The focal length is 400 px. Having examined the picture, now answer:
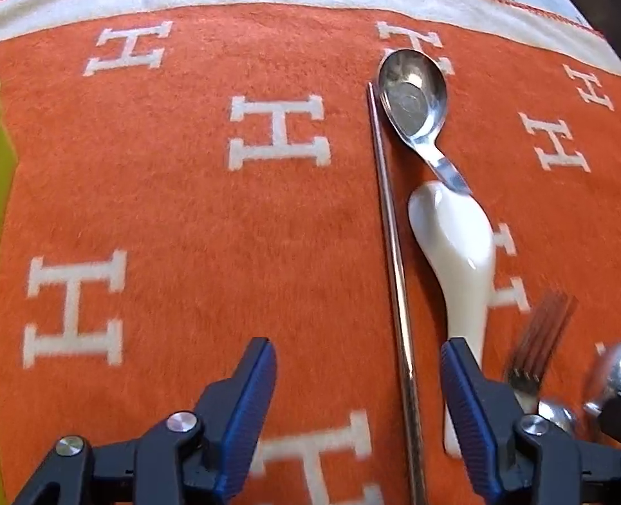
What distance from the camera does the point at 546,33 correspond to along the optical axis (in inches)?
10.82

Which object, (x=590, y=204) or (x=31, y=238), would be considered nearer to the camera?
(x=31, y=238)

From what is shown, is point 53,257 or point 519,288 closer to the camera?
point 53,257

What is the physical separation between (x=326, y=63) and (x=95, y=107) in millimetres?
126

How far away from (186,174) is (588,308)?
0.207 metres

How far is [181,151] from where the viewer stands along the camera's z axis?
0.545 feet

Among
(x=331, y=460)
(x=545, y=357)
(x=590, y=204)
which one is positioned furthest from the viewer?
(x=590, y=204)

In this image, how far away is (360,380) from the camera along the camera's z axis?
0.140 metres

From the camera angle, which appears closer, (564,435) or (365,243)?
(564,435)

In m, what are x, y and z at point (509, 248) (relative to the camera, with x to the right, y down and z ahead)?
(0.095, -0.002, 0.173)

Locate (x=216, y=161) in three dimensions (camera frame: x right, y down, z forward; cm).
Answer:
(-4.1, -3.9, 16.7)

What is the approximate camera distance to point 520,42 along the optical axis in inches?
10.03

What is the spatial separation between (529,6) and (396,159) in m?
0.300

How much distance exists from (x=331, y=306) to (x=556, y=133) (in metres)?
0.193

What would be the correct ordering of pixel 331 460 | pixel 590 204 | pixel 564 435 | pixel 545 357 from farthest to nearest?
pixel 590 204, pixel 545 357, pixel 331 460, pixel 564 435

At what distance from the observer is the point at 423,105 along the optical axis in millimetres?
190

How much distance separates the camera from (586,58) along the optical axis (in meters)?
0.276

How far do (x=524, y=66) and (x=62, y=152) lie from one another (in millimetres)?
302

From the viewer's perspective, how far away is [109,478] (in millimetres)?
68

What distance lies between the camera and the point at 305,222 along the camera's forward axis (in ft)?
0.530

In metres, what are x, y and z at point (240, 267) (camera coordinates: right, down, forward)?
(-0.027, 0.006, 0.150)

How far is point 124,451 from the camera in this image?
75 millimetres

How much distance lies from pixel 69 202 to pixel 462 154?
19.1 cm
